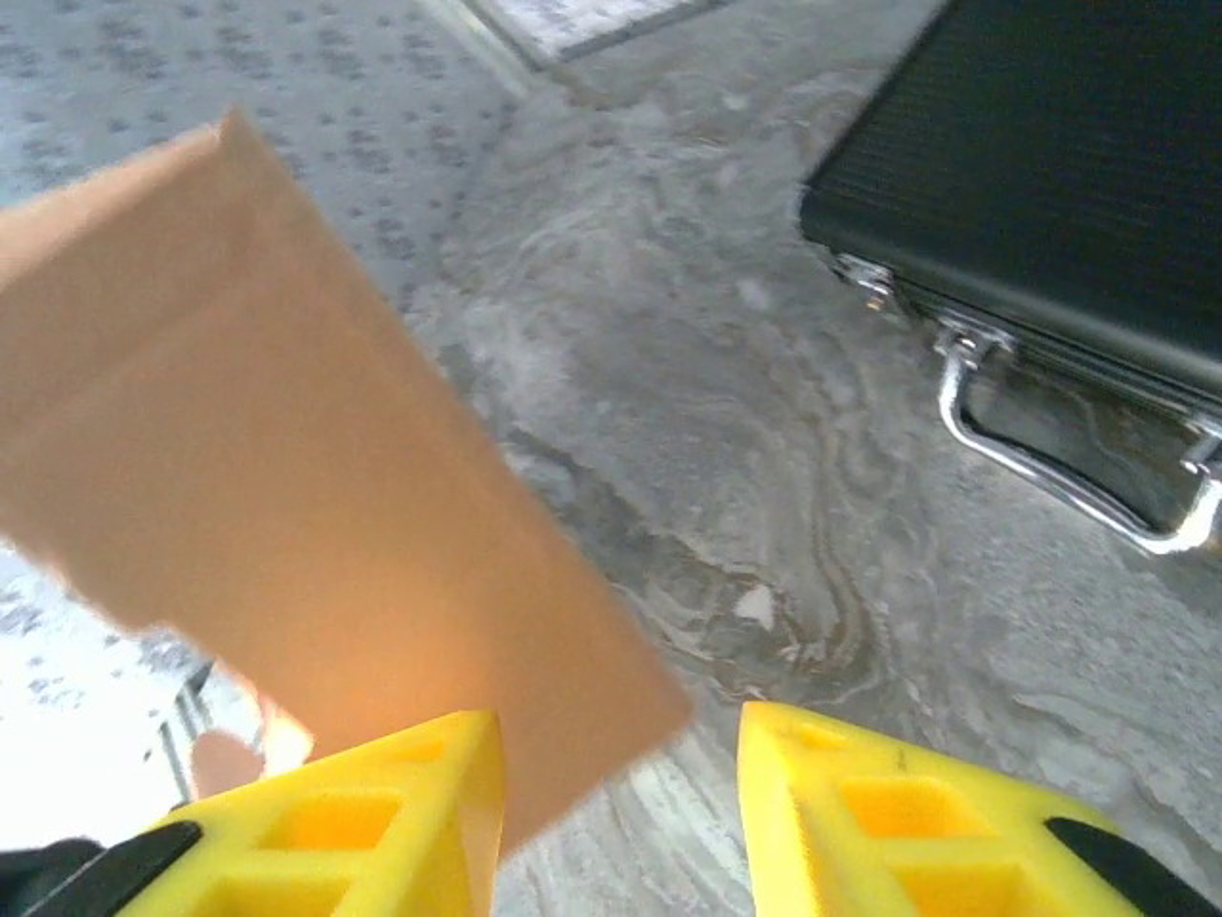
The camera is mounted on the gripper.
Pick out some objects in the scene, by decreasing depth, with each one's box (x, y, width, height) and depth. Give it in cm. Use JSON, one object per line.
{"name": "black briefcase", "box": [800, 0, 422, 554], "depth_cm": 24.9}
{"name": "brown cardboard box", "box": [0, 115, 689, 735], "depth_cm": 8.0}

